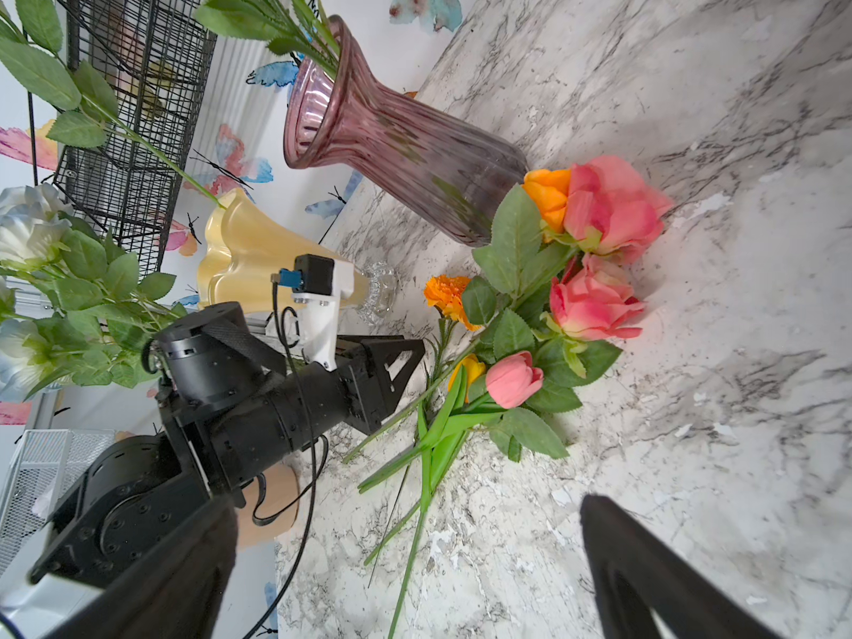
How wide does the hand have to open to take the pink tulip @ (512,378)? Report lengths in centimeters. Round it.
4 centimeters
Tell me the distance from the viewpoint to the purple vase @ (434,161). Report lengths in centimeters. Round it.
30 centimeters
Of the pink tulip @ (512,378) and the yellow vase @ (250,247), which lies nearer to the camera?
The pink tulip
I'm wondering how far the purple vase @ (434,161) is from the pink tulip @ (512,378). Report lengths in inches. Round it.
7 inches
